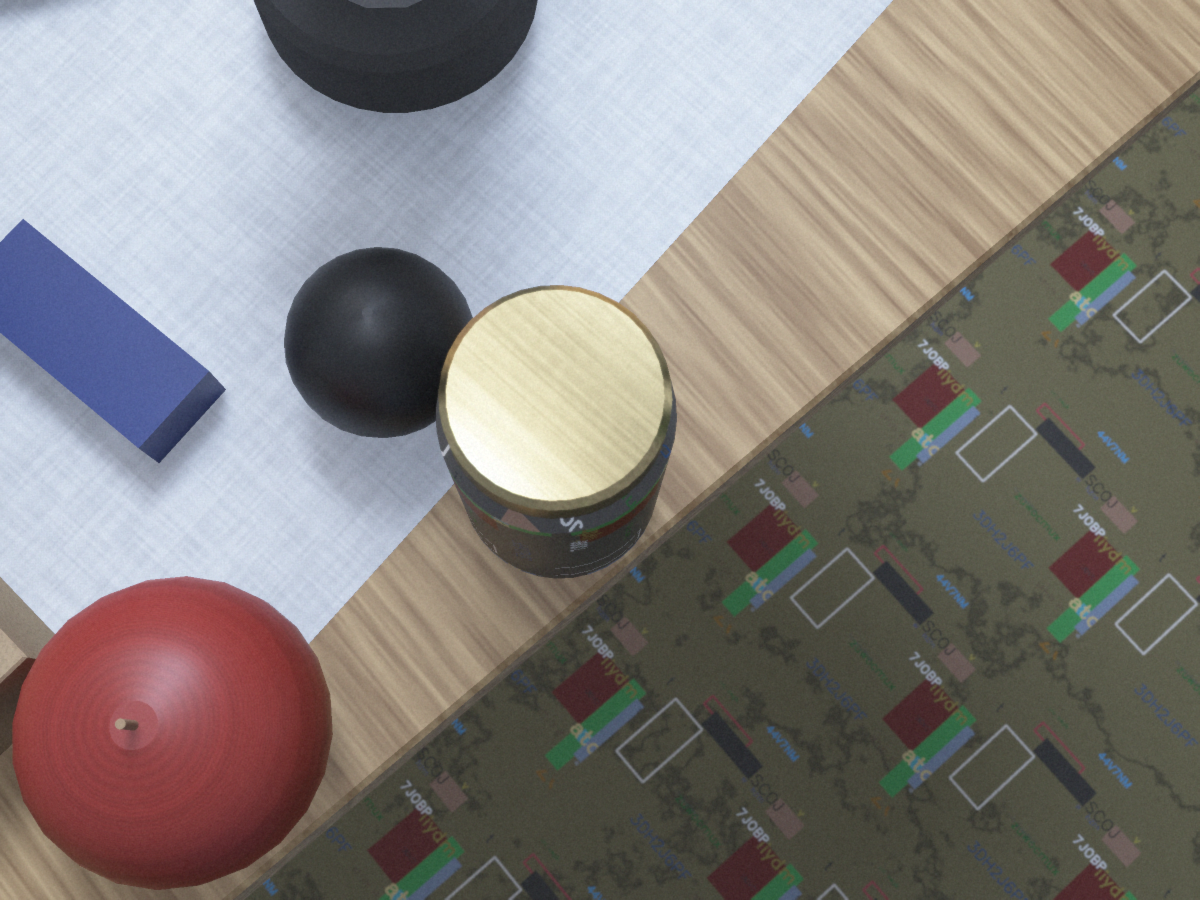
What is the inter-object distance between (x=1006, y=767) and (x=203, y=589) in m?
1.034

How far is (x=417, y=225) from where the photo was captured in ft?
1.478

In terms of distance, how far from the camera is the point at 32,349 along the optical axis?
0.417 meters

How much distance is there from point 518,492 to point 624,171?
0.171 meters

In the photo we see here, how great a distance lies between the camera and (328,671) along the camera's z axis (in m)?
0.418

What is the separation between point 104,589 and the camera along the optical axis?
422mm

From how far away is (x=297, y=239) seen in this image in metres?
0.449

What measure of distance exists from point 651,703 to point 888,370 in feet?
1.290

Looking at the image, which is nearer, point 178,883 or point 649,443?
point 649,443

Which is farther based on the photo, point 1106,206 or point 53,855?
point 1106,206

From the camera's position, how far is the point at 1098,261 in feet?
4.472

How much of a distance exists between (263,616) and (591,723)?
2.994 ft

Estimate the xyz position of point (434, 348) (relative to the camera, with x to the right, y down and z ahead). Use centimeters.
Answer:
(-4.7, -2.9, 39.0)

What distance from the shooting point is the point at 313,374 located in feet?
1.282

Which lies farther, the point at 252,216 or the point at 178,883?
the point at 252,216

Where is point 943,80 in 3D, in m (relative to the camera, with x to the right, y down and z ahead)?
(0.116, -0.125, 0.466)

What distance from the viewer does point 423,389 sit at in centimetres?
39.2
